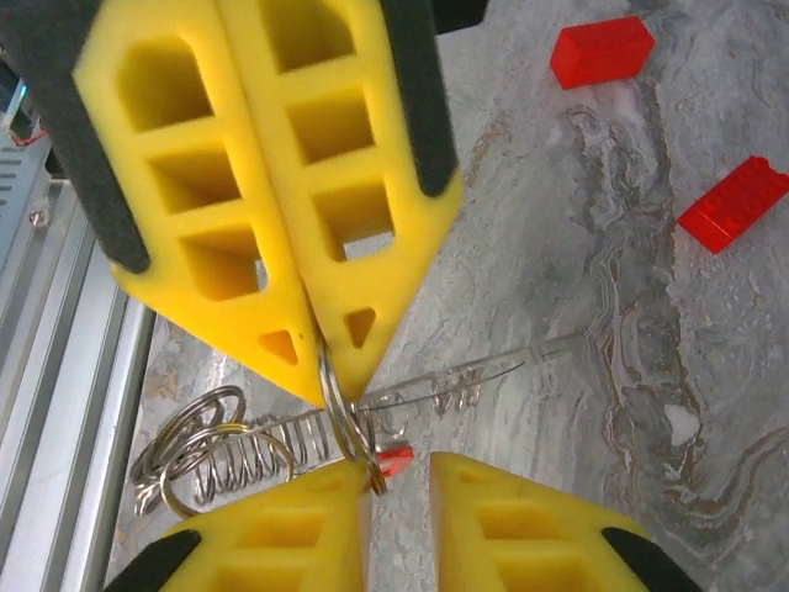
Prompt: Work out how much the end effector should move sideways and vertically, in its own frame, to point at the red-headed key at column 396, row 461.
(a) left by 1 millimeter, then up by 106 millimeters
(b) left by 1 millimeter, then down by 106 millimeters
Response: (b)

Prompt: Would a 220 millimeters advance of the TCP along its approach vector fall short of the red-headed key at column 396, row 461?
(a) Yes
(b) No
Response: (b)

